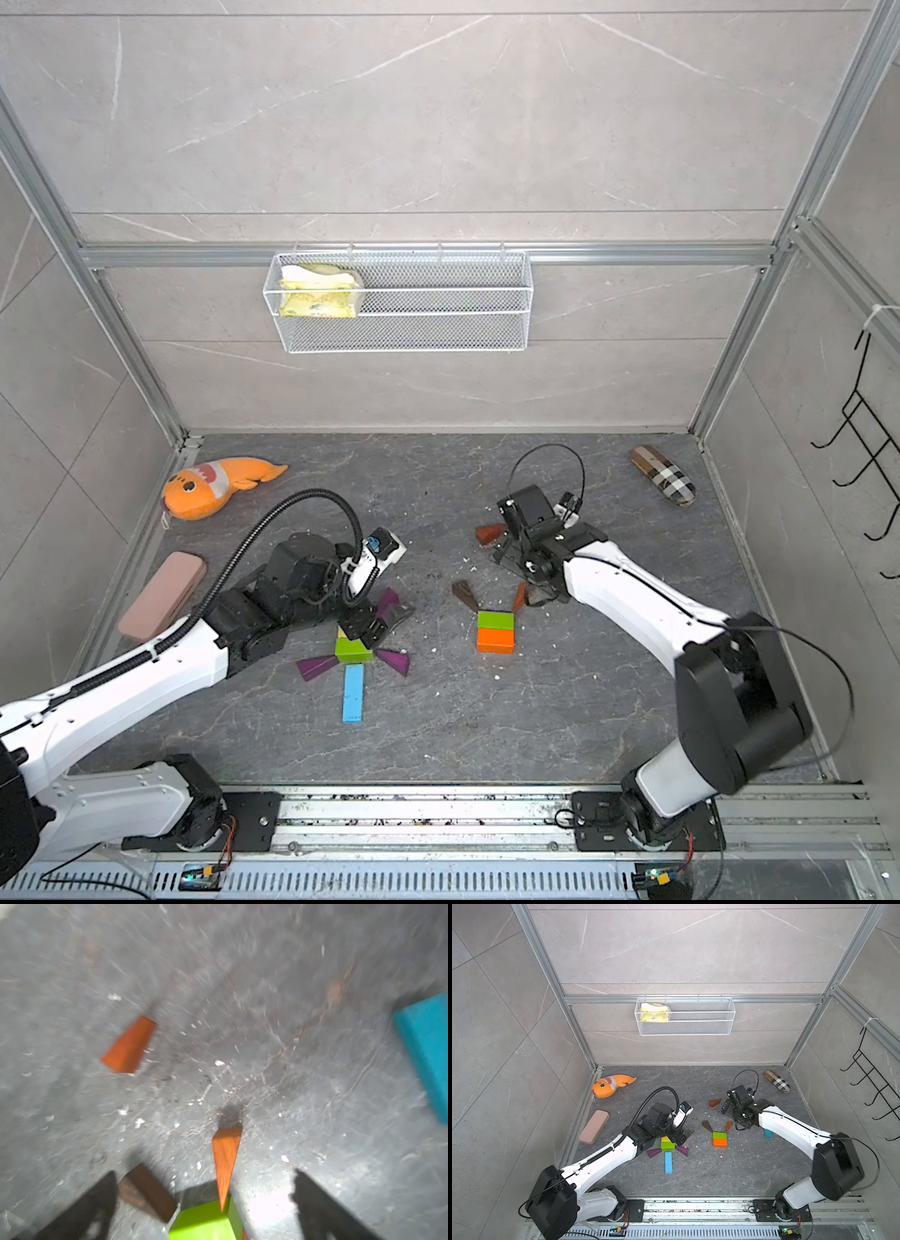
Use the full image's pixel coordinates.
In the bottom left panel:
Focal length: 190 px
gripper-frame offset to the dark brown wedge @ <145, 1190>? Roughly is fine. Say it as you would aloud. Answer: left: six centimetres, down: nine centimetres and forward: six centimetres
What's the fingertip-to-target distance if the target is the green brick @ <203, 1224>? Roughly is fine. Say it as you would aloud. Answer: ten centimetres
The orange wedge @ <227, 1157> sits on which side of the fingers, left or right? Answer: right
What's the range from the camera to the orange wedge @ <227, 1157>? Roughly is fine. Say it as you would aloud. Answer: sixteen centimetres
